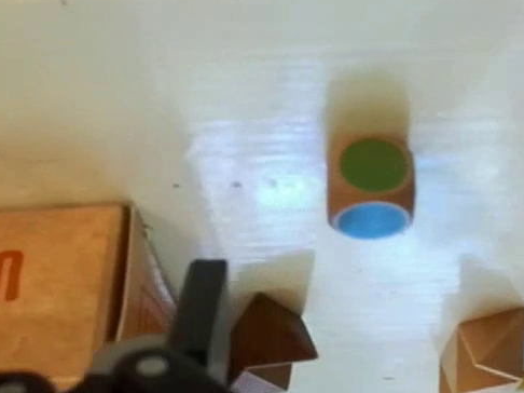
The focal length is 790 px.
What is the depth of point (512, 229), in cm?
22.9
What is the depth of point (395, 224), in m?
0.188
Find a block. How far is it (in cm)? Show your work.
Location: (371, 177)
Endpoints: (370, 136), (370, 239)
Apparent size = 239 − 136 = 103 px
Physical size ≈ 2.5 cm
Distance from the camera = focal length × physical size / apparent size = 790 × 2.5 / 103 = 19.2 cm
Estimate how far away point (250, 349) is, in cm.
26.5
